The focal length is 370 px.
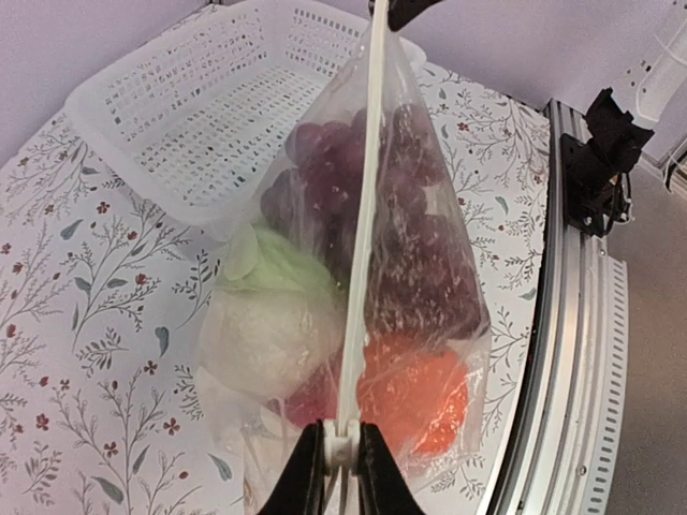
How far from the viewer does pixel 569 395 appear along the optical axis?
305 mm

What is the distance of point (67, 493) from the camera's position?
8.13 inches

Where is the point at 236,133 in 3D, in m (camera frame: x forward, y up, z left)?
(0.418, 0.145, 0.126)

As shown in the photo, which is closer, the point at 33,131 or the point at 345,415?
the point at 345,415

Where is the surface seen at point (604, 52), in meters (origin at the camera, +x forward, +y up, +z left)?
(0.461, 0.354, -0.467)

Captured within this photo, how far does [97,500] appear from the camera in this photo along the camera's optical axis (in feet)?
0.692

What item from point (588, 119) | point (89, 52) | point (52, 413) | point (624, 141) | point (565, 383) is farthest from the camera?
point (89, 52)

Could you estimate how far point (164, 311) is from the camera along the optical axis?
0.995 feet

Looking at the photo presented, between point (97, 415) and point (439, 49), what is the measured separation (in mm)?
724

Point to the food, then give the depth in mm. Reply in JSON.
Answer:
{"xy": [425, 398], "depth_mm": 150}

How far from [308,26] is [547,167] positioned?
40.2 centimetres

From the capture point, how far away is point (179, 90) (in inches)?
15.89

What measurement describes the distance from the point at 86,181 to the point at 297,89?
30.5 centimetres

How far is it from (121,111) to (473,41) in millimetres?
565

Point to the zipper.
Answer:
(362, 215)

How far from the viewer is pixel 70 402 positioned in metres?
0.247

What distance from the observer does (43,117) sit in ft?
1.340

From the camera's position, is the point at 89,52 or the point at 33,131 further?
the point at 89,52

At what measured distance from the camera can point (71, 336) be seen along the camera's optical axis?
0.276m
